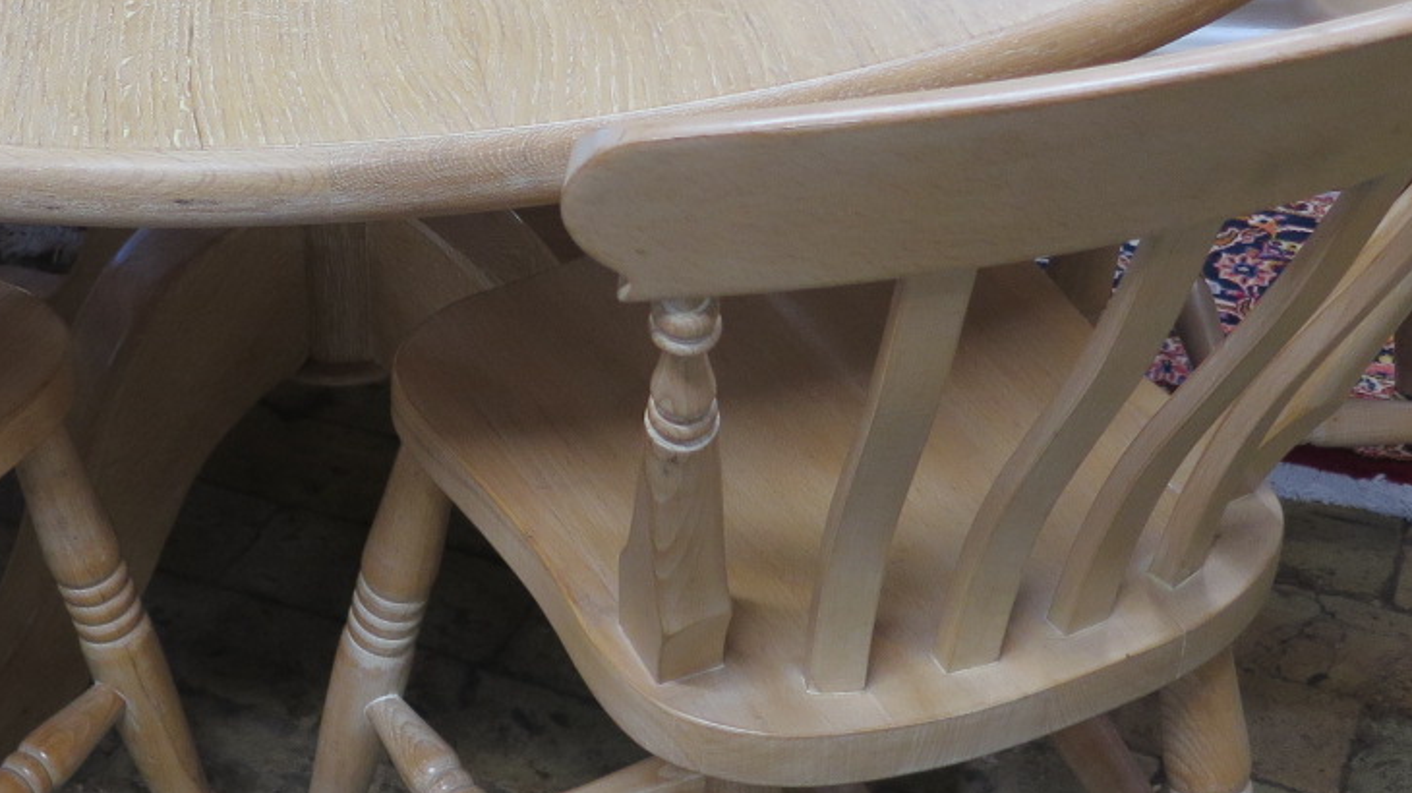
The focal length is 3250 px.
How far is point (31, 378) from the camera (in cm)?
159.0
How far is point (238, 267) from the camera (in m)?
2.034
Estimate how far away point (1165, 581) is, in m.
1.416
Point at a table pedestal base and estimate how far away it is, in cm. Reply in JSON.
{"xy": [163, 436], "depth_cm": 199.7}
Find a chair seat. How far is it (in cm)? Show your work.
Pixel: (778, 478)
Endpoints: (401, 399), (1225, 646)
Size in pixels = √((1225 − 401)² + (646 − 399)²) = 860 px
Physical size ≈ 39.3 cm
Depth = focal length × physical size / size in pixels = 3250 × 39.3 / 860 = 148.5 cm
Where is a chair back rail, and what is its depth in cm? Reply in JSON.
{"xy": [1086, 194], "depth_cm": 116.4}
